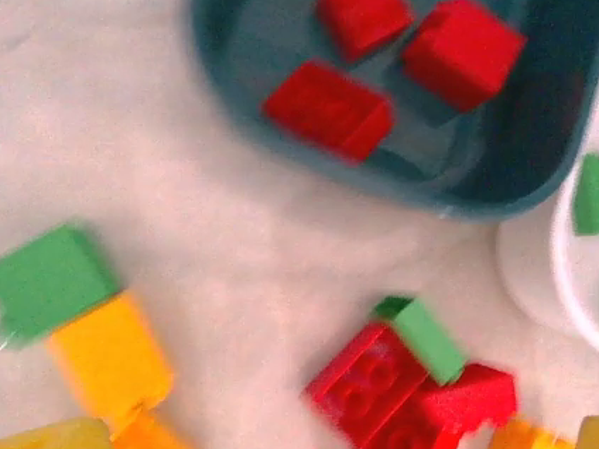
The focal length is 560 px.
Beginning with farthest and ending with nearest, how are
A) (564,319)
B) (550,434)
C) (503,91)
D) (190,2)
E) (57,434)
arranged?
(503,91)
(550,434)
(564,319)
(190,2)
(57,434)

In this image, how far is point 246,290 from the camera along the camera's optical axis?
255mm

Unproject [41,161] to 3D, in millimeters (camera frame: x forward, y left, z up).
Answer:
(240, 108, 26)

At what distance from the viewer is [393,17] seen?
253 millimetres

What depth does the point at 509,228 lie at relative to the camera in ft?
0.864

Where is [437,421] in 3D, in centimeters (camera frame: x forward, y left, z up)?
(23.7, -6.0, -8.6)

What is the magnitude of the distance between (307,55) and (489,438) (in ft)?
0.696

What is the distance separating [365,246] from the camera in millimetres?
268

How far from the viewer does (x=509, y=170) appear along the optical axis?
24.8cm

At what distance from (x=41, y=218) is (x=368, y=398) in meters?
0.159

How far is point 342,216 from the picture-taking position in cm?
26.7

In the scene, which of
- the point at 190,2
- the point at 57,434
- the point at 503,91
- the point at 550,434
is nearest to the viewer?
the point at 57,434

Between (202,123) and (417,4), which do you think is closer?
(202,123)

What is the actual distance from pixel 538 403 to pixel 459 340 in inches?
2.29

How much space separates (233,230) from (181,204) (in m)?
0.026

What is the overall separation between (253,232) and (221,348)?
54 mm

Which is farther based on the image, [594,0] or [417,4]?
[417,4]

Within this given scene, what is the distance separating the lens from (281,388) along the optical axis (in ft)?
0.835

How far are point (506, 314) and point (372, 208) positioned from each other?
92 mm

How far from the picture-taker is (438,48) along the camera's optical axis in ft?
0.805

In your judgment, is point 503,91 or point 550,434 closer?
point 550,434

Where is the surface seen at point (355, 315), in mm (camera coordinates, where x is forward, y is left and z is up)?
(265, -27, -44)

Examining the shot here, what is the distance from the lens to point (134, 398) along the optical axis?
21.1cm
